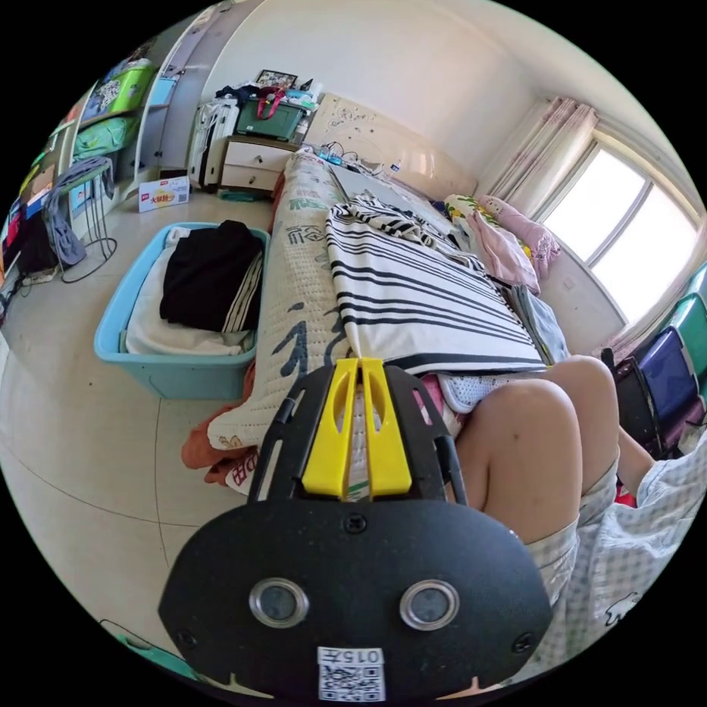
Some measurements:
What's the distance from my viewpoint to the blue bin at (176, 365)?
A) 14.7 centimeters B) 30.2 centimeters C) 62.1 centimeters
B) 30.2 centimeters
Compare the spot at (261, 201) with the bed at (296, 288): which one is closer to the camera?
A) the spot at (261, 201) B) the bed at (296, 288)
B) the bed at (296, 288)
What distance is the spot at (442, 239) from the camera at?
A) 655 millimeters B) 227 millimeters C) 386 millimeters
A) 655 millimeters
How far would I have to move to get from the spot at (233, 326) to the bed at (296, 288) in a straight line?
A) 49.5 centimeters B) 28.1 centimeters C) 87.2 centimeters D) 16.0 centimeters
B) 28.1 centimeters
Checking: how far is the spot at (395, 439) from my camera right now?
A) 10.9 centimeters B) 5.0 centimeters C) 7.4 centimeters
C) 7.4 centimeters
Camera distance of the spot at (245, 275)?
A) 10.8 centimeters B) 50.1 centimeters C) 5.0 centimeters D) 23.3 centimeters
B) 50.1 centimeters
